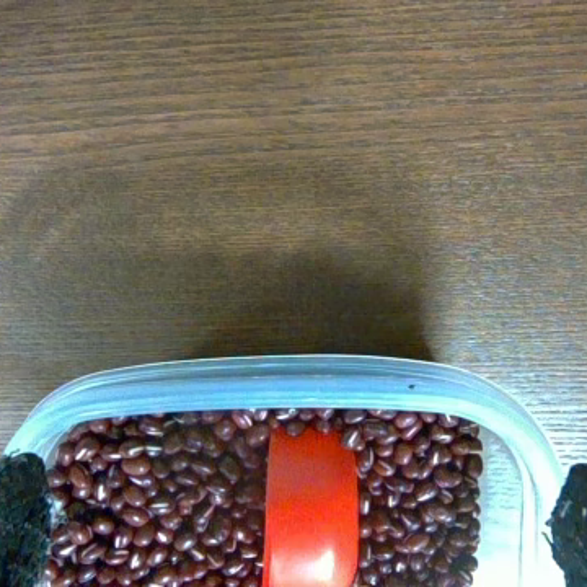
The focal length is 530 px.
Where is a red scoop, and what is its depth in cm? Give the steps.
Position in the image: (312, 473)
Edges: (265, 507), (357, 511)
Apparent size = √((357 − 265)² + (511 − 507)²) = 92 px
True size ≈ 2.8 cm
Depth = focal length × true size / apparent size = 530 × 2.8 / 92 = 16.1 cm
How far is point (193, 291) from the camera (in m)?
0.211
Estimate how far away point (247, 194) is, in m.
0.203
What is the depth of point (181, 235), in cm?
20.7
